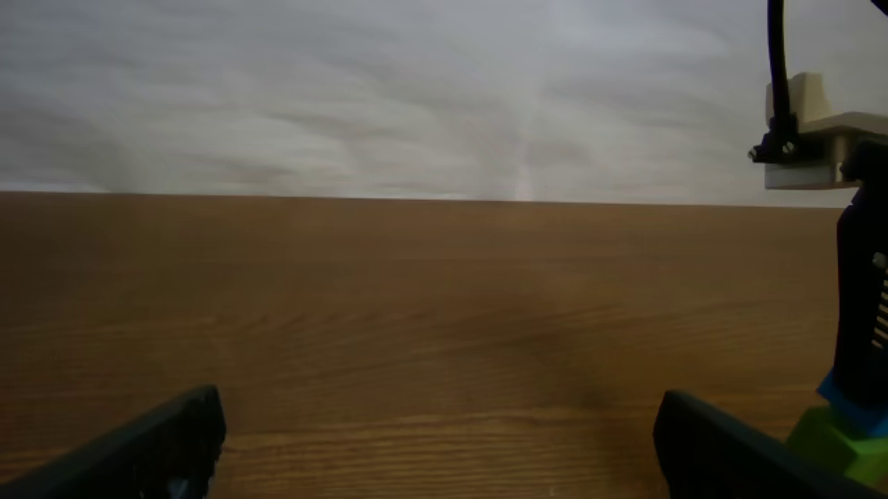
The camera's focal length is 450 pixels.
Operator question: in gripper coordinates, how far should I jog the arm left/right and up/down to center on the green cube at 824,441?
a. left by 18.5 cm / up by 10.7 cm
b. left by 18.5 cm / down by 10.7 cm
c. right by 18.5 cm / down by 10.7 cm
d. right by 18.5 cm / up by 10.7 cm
c.
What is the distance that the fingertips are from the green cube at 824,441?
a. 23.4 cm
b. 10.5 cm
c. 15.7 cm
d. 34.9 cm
a.
